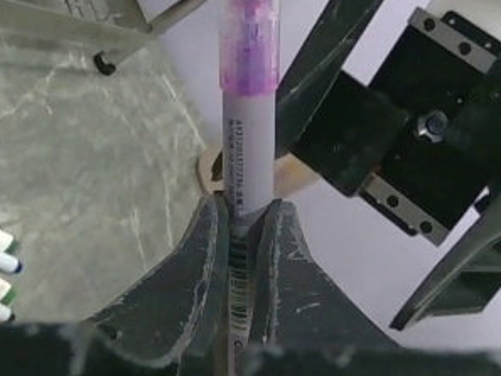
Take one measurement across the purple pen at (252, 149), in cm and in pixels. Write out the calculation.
Real size ≈ 1.0 cm
Edge pixels: (223, 149), (274, 149)
Size in the image = 274 - 223 = 51 px
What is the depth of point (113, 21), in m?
0.604
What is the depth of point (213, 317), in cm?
8.5
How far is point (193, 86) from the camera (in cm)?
80.4
